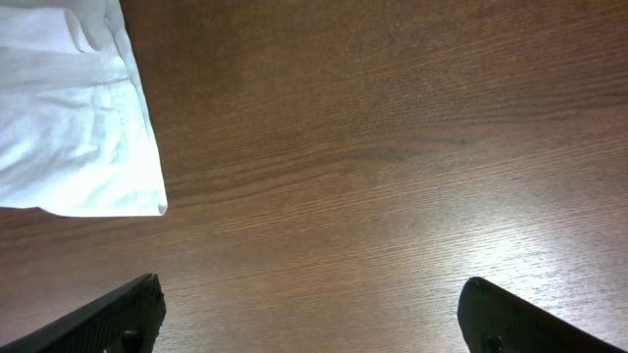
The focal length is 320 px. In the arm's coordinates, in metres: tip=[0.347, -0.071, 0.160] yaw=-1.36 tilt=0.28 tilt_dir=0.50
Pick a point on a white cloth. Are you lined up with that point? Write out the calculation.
White cloth: at (81, 171)
Spot straight below the gripper: (329, 185)
Gap right in the picture ~ -0.220 m
Gap up in the picture ~ 0.008 m
Picture right, in the arm's axes = (cos(yaw), sin(yaw)) = (cos(-1.36), sin(-1.36)) = (0.209, -0.978)
Picture up, in the arm's axes = (-sin(yaw), cos(yaw)) = (0.978, 0.209)
Move = gap right * picture right + gap up * picture up = -0.220 * (0.209, -0.978) + 0.008 * (0.978, 0.209) = (-0.038, 0.217) m
Target = tip + move = (0.347, -0.071) + (-0.038, 0.217) = (0.309, 0.146) m
Distance to move = sqrt((-0.038)**2 + 0.217**2) = 0.220 m
Lined up (within 0.02 m)? 0.220 >= 0.02, so no
